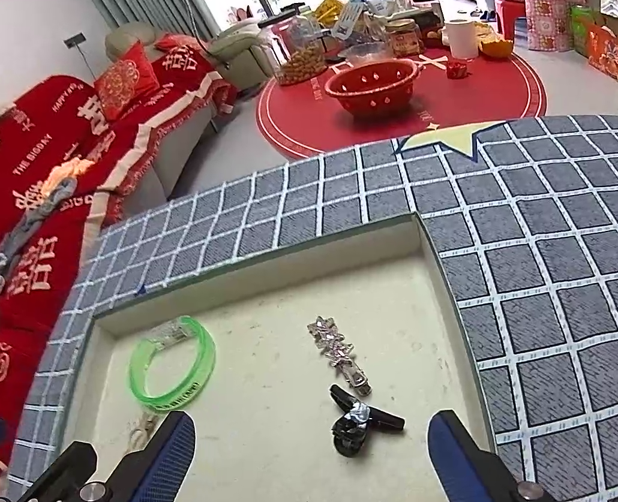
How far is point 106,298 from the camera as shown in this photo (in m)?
0.37

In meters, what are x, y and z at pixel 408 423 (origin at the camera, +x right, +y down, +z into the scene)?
(0.053, 0.088, 0.172)

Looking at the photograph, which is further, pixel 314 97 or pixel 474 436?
pixel 314 97

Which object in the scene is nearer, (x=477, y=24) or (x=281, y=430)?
(x=281, y=430)

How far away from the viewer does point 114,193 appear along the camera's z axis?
1.10 metres

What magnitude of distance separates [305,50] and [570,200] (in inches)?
35.52

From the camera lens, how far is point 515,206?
251mm

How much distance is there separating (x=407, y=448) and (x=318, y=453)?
0.05m

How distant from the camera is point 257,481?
17.4 centimetres

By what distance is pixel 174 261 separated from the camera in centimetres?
35.8

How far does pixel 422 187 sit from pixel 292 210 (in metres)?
0.12

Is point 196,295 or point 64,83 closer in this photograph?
point 196,295

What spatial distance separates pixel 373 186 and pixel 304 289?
0.12 meters

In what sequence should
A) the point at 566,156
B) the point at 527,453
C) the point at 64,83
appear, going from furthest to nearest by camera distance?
the point at 64,83, the point at 566,156, the point at 527,453

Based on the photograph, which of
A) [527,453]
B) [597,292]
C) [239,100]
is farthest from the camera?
[239,100]

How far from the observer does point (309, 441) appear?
18.2 centimetres

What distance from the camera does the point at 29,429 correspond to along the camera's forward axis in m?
0.28

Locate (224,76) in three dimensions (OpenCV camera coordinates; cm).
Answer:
(-52.8, -114.7, 215.7)

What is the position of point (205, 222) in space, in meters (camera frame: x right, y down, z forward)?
(-0.112, -0.034, 0.392)

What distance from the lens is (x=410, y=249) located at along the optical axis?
24.4 centimetres

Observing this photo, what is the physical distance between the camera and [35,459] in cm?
25.1

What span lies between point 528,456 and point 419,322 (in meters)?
0.10
